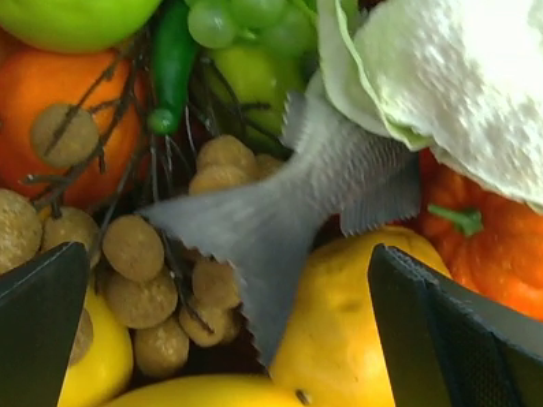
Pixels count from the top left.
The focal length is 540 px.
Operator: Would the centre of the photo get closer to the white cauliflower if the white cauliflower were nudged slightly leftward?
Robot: yes
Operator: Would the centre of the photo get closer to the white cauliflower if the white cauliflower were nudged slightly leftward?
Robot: yes
